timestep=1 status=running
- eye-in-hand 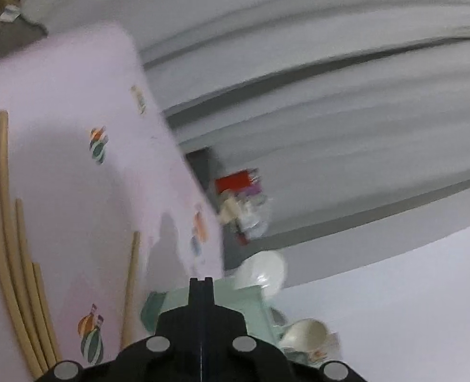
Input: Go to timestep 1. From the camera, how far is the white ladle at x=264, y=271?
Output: 0.335 metres
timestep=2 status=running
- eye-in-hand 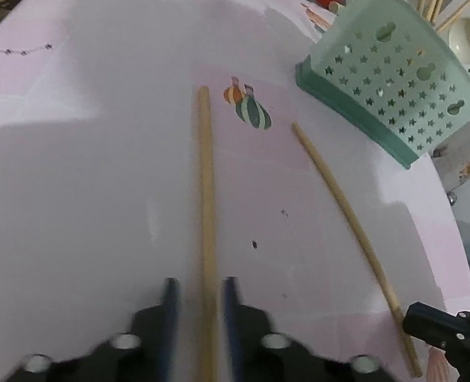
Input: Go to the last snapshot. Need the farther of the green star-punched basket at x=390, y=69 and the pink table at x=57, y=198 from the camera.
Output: the green star-punched basket
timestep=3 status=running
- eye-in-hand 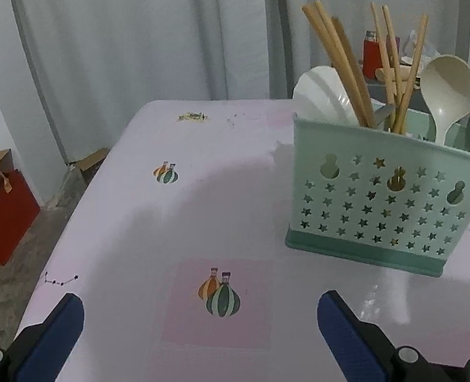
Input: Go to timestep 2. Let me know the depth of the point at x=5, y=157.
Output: 0.126 metres
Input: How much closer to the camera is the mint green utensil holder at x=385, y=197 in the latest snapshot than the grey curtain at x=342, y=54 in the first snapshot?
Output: 0.768 metres
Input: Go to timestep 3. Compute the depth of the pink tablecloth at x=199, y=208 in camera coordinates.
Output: 0.362 metres
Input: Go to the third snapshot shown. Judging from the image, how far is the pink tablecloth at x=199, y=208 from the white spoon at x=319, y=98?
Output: 0.195 metres
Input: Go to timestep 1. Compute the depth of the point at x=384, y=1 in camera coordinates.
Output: 0.905 metres
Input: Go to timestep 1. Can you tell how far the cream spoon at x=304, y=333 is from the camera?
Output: 0.365 metres
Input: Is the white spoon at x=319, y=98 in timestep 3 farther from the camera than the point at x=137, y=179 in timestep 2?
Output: yes
